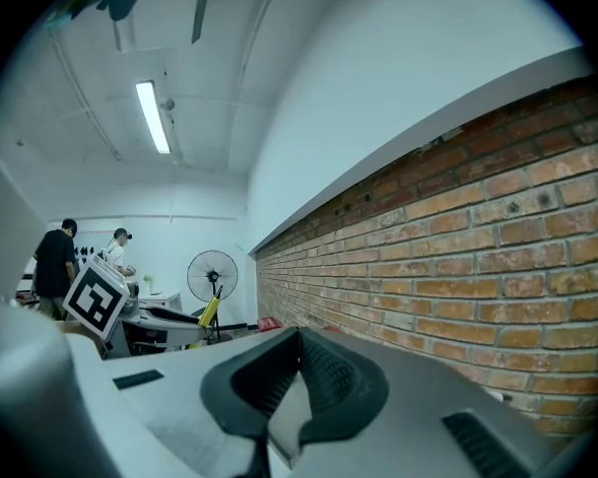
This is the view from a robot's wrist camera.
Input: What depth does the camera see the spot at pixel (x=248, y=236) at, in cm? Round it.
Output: 246 cm
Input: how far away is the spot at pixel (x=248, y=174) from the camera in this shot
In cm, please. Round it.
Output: 298 cm
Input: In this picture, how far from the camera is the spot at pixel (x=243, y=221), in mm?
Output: 2772 mm
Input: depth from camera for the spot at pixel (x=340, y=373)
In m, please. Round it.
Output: 0.06 m
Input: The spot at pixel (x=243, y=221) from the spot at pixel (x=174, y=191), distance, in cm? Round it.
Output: 147 cm
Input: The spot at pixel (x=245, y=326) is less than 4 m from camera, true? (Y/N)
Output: Y
